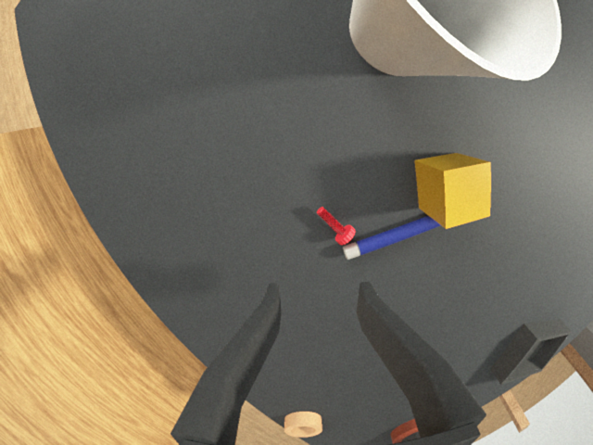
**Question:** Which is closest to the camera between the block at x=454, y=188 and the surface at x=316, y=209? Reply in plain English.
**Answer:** I'd say the block at x=454, y=188.

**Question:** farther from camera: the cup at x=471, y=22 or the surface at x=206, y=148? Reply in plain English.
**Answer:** That's the surface at x=206, y=148.

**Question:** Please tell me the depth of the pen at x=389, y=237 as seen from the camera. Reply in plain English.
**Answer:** The camera is 6.8 in from the pen at x=389, y=237.

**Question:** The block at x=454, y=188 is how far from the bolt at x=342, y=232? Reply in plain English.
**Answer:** Roughly 3.0 in in a straight line.

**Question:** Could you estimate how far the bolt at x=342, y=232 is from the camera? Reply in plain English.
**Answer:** 6.7 in from the camera.

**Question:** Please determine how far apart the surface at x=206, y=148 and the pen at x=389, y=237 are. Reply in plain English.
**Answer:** I get 5.4 in.

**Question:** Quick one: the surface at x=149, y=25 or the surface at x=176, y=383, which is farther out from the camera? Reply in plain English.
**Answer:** The more distant is the surface at x=176, y=383.

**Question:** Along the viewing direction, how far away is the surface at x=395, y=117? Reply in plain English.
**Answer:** The surface at x=395, y=117 sits about 6.0 in away.

